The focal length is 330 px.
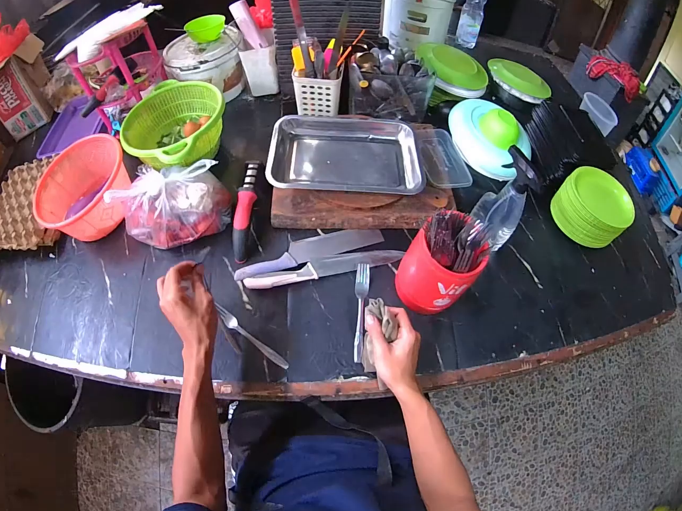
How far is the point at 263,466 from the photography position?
1.394 feet

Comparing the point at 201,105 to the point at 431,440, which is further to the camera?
the point at 201,105

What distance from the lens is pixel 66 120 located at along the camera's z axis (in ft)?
2.497

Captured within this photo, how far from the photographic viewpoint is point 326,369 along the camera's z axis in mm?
517

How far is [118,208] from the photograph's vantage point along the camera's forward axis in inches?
22.55

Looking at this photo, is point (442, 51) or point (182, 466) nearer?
point (182, 466)

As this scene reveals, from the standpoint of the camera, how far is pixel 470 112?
2.319 feet

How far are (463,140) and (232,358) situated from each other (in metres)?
0.685

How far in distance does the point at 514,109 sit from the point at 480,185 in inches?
13.68

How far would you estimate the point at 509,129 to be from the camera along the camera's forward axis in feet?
2.141

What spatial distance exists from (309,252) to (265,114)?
47.8 cm

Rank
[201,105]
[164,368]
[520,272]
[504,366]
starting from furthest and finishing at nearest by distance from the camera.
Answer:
[201,105]
[520,272]
[504,366]
[164,368]

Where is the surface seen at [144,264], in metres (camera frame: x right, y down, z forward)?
(-0.398, 0.022, 0.576)

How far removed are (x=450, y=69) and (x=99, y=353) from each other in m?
1.085

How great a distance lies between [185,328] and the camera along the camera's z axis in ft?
1.332

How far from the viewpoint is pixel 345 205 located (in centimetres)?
60.0

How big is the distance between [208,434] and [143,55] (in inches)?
36.79

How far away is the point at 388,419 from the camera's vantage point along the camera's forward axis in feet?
1.808

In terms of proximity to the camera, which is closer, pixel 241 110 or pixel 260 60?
pixel 260 60

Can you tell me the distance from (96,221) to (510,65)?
1.220 m

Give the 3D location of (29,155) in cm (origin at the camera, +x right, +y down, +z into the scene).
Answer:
(-105.3, -34.2, 68.4)

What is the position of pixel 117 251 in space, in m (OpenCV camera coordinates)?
(-0.479, -0.006, 0.583)

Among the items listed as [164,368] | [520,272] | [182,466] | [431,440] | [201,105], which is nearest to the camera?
[182,466]
